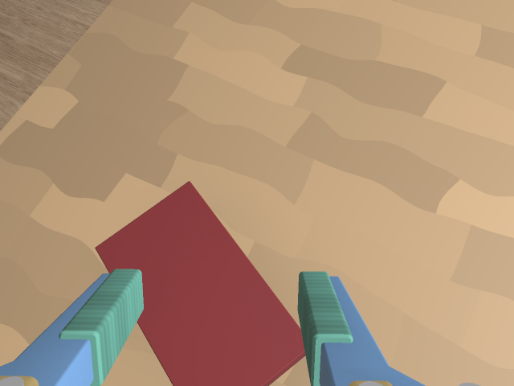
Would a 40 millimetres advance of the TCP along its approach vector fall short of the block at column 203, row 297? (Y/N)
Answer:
Y
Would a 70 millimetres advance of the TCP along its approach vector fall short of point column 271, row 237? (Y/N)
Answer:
Y
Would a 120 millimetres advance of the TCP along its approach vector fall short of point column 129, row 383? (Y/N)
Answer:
N
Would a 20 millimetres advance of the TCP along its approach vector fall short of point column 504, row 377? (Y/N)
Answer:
Y
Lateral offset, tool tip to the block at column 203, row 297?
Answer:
left: 1.3 centimetres
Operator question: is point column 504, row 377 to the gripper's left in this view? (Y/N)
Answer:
N
